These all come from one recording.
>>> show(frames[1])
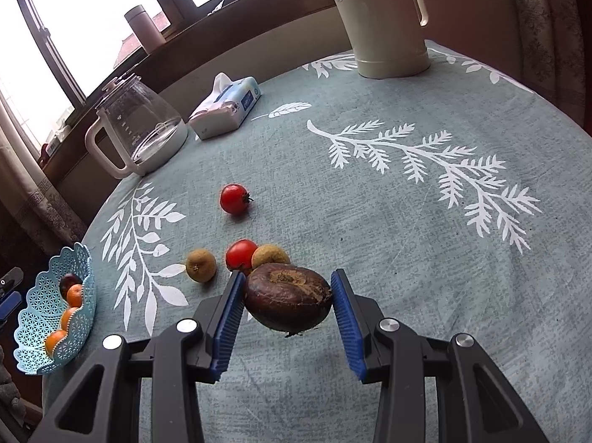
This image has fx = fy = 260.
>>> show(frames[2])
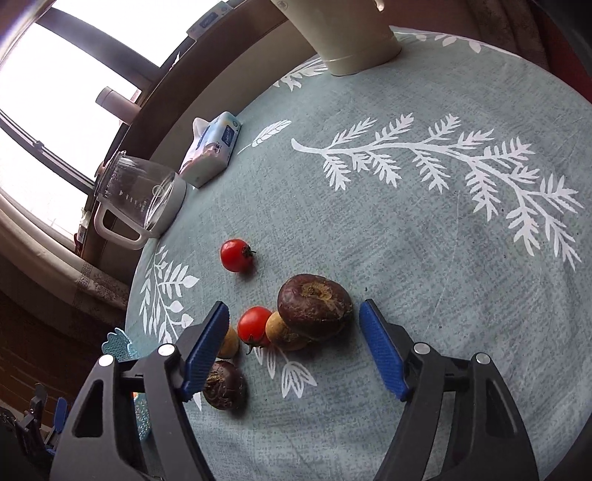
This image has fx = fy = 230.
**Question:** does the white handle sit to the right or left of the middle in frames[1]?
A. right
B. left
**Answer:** A.

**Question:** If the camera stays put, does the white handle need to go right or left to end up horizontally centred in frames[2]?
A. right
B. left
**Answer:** A.

